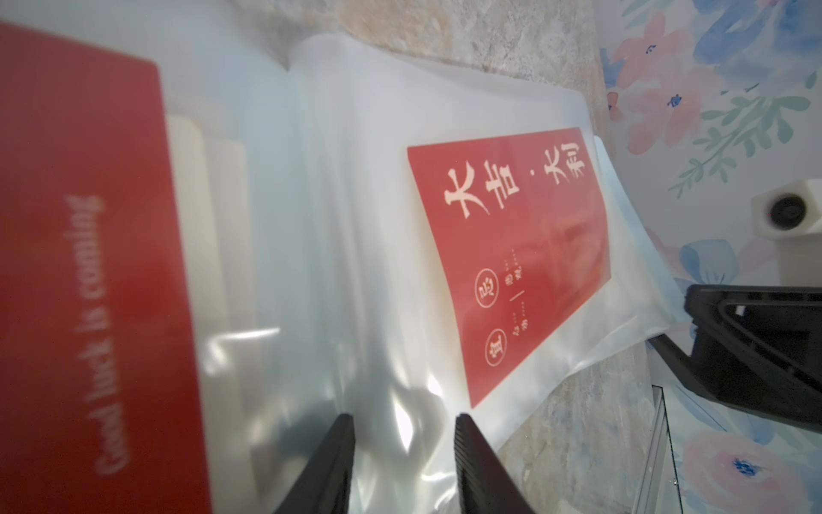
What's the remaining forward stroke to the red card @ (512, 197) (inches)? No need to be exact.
That'd be 3 inches.
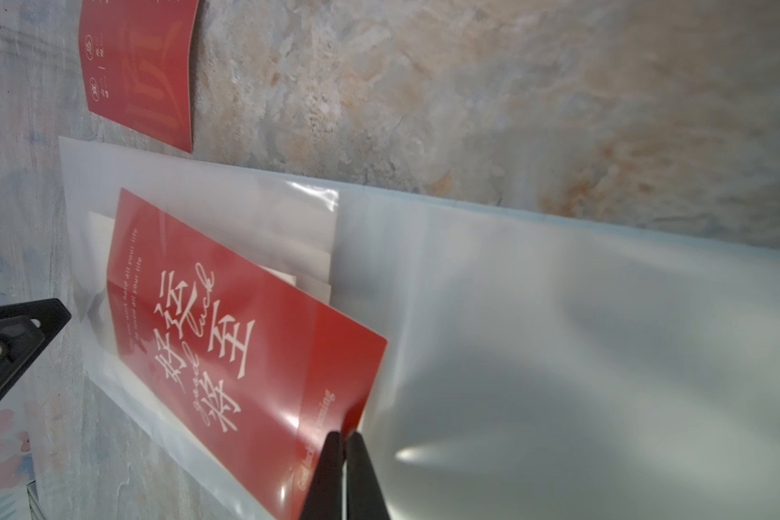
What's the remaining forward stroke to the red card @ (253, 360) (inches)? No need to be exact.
That'd be 1 inch.
